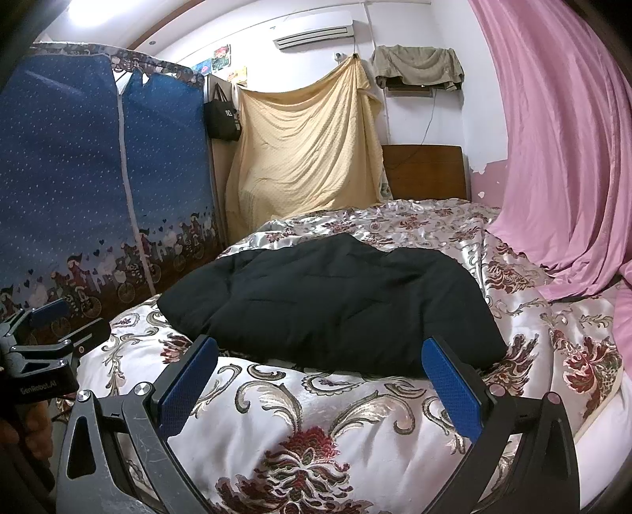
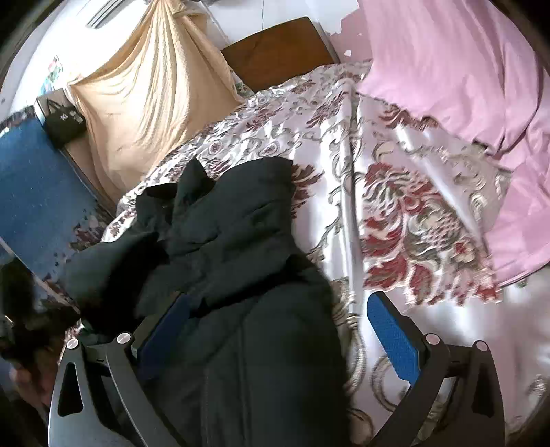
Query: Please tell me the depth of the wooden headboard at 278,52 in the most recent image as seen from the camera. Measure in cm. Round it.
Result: 111
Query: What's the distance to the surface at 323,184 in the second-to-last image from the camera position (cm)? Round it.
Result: 158
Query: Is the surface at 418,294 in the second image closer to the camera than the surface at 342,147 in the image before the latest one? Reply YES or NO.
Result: YES.
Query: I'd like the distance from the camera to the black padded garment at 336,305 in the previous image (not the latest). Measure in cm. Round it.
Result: 31
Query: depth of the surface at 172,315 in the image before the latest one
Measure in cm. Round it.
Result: 34
